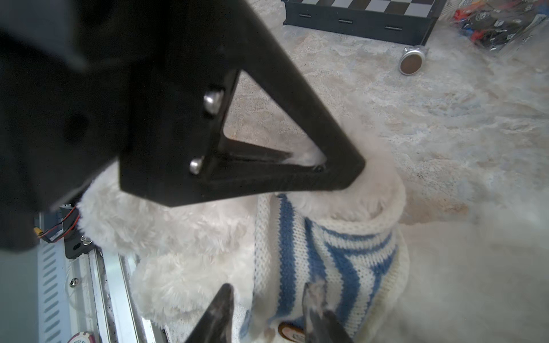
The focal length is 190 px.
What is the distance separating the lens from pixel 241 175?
73mm

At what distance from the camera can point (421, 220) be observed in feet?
0.657

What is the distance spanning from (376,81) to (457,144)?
12.9cm

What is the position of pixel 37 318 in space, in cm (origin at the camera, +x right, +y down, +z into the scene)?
(-27.8, 15.2, 23.4)

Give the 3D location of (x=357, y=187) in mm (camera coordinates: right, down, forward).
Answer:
(39, 1, 80)

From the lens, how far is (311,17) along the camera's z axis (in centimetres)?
34.6

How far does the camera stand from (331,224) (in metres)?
0.083

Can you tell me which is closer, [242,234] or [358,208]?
[358,208]

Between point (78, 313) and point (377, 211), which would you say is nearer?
point (377, 211)

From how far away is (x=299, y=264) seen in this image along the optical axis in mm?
90

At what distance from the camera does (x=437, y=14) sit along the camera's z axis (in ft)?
0.858

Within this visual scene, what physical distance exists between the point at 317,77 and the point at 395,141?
0.152m

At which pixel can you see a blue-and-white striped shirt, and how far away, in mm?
(326,261), 92 mm

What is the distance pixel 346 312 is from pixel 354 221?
5.2cm

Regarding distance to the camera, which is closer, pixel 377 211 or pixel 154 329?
pixel 377 211

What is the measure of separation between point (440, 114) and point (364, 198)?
25.9cm

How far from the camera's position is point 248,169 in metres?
0.076

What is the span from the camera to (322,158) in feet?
0.255
